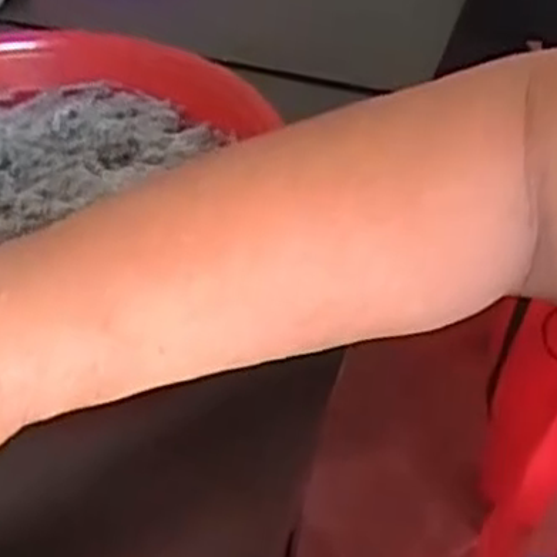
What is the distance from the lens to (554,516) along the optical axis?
1.18 metres

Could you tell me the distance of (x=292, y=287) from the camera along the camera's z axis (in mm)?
306

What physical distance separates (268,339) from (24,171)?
0.20m

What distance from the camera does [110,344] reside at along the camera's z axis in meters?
0.28

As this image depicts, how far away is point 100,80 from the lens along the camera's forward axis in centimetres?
53.6

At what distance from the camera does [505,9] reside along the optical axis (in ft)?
3.92

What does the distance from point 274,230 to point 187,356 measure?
0.05 meters

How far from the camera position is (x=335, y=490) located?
1.16 metres

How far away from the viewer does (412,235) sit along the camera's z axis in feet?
1.02

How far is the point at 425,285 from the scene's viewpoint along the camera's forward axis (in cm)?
32.7

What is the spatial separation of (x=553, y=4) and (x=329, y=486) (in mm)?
657

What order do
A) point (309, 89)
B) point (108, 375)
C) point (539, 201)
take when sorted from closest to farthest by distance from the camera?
point (108, 375), point (539, 201), point (309, 89)

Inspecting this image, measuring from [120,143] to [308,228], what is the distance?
0.680 ft

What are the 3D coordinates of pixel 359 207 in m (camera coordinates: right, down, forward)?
(0.026, -0.023, 0.307)

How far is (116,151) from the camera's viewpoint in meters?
0.47

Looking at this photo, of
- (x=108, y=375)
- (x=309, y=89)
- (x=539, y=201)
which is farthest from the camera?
(x=309, y=89)

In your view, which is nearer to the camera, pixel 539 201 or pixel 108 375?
pixel 108 375

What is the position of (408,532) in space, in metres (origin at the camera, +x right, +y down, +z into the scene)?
(0.162, 0.317, 1.172)

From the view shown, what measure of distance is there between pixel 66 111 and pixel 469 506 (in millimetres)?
851

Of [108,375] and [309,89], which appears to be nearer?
[108,375]

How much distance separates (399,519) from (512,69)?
2.978ft

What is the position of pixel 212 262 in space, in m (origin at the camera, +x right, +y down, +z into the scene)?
(-0.020, -0.005, 0.292)
